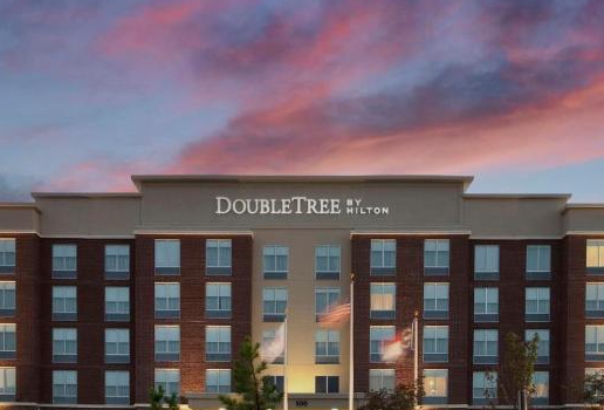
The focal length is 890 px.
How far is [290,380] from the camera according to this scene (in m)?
51.7

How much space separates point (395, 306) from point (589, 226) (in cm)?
1228

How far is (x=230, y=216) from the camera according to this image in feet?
174

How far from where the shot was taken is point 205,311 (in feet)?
170

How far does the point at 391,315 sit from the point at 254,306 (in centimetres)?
805

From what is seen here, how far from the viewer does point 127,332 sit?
53174 mm

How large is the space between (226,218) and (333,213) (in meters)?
6.32

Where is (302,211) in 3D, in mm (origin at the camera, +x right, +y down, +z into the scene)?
(39, 414, 53032)

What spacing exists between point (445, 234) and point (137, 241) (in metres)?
18.1

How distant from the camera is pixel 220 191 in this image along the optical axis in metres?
53.2

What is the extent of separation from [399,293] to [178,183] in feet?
47.9

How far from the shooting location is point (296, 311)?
5198 centimetres

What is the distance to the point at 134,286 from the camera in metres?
53.4

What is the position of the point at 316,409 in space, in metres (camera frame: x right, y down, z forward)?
(0.82, 11.51, 49.48)

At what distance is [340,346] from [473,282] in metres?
8.85

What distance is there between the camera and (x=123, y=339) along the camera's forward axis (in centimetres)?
5305

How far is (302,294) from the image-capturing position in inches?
2054

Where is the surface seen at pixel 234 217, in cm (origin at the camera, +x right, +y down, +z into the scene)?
(-399, 76, 5305)
